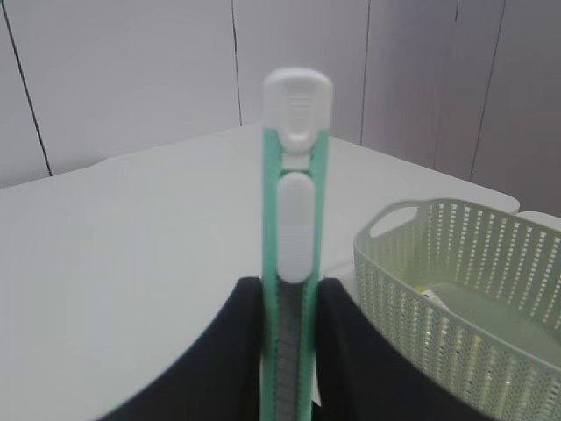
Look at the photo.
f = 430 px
<question>Find out if the spot at pixel [9, 269] is farther than 780 millimeters from the camera
A. No
B. Yes</question>
<answer>A</answer>
<question>Is the spot at pixel [356, 35] farther from the camera than the spot at pixel [168, 321], or is it the other way around?
A. the spot at pixel [356, 35]
B. the spot at pixel [168, 321]</question>
<answer>A</answer>
<question>Guess how far the spot at pixel [124, 314] is from the lens.
A. 434 millimeters
B. 141 millimeters
C. 298 millimeters
D. 205 millimeters</question>
<answer>A</answer>
<question>Please tell me the depth of the spot at pixel [338, 297] as seen from the camera.
A. 104 millimeters
B. 69 millimeters
C. 157 millimeters
D. 45 millimeters</question>
<answer>A</answer>
